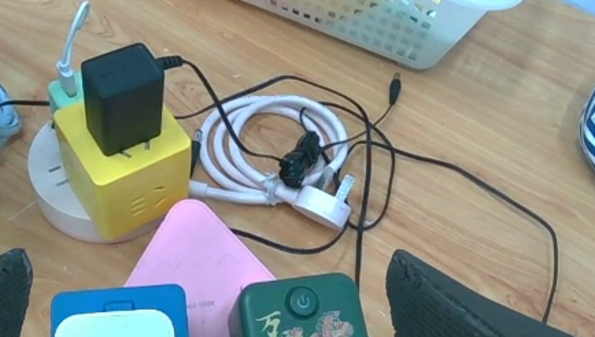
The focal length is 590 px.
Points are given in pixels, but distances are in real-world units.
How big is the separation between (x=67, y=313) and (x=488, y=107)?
384mm

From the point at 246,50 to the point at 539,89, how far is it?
0.830 feet

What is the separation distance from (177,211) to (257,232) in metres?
0.075

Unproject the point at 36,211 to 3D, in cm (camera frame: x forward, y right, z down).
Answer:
(37.5, -17.4, 2.9)

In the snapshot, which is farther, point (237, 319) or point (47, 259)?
point (47, 259)

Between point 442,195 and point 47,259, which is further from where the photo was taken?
point 442,195

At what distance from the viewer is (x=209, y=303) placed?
31.7 cm

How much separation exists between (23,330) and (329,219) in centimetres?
19.7

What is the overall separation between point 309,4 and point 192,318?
0.950 feet

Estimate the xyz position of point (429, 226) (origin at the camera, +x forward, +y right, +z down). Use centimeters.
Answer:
(42.3, 9.1, 4.1)

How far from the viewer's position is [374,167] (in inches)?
17.60

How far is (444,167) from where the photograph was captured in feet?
1.505

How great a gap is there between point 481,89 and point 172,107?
10.26 inches

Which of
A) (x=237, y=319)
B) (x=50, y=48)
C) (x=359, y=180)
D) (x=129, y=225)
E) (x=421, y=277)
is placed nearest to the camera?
(x=421, y=277)

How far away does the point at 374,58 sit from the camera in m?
0.521

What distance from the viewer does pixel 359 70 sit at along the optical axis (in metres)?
0.509

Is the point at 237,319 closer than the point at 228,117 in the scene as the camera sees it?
Yes

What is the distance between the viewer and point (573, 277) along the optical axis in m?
0.418

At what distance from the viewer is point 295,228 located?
1.320 feet

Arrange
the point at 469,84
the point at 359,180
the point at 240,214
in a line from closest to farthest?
the point at 240,214
the point at 359,180
the point at 469,84

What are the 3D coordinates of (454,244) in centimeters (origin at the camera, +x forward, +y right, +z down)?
(41.8, 10.6, 5.3)

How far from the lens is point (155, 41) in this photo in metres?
0.491

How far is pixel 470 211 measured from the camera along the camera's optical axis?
1.435 feet
